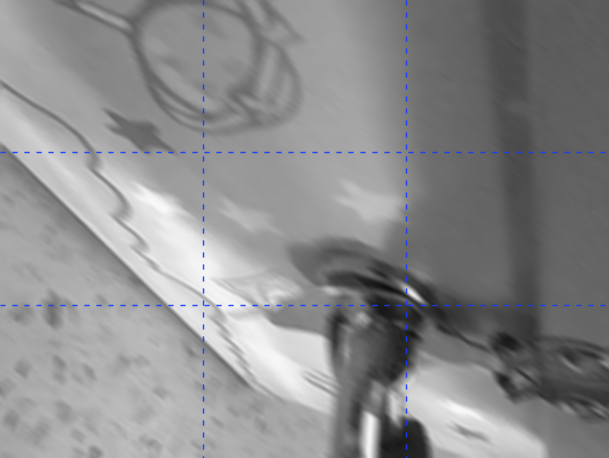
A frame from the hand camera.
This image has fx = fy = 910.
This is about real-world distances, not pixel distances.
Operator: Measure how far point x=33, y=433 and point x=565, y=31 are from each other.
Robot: They're about 0.096 m apart.
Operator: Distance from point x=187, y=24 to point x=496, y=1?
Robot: Best guess: 0.025 m.
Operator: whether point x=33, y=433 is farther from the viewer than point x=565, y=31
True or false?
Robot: True.
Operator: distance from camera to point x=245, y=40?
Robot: Looks like 0.067 m.
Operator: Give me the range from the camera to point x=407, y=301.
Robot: It's about 0.091 m away.
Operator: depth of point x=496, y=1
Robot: 0.052 m or so.
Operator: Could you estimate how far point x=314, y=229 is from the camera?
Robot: It's roughly 0.089 m from the lens.
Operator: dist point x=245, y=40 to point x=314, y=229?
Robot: About 0.027 m, straight-line.
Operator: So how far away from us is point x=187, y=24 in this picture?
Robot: That's 0.068 m.
